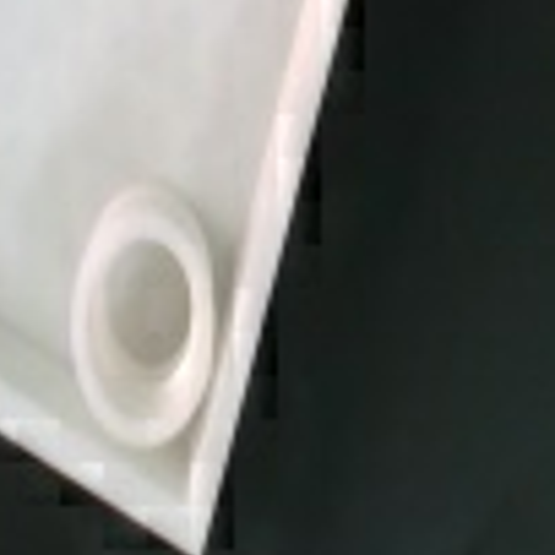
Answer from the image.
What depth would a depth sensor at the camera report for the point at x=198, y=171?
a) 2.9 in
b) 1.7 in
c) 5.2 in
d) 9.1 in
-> d
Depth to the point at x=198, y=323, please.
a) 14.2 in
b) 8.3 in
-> b
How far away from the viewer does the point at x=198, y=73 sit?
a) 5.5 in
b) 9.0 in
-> b
